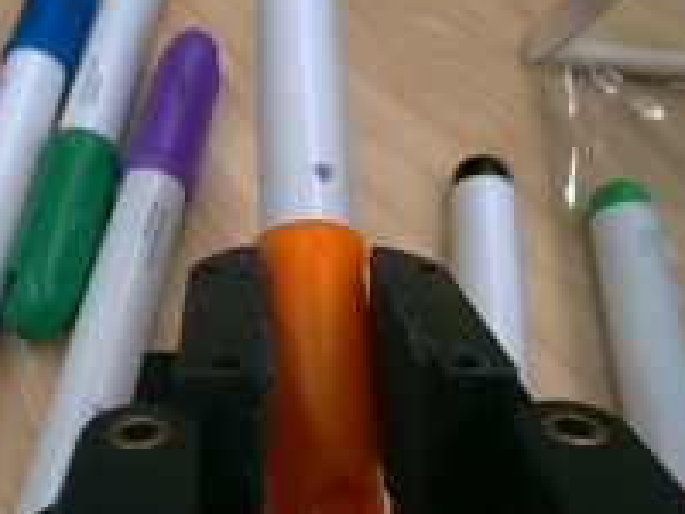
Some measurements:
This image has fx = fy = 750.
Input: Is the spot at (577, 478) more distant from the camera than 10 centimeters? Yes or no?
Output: No.
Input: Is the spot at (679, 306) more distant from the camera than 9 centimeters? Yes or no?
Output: Yes.
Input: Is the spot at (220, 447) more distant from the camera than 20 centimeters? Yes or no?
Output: No.
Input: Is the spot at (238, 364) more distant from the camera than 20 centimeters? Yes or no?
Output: No.
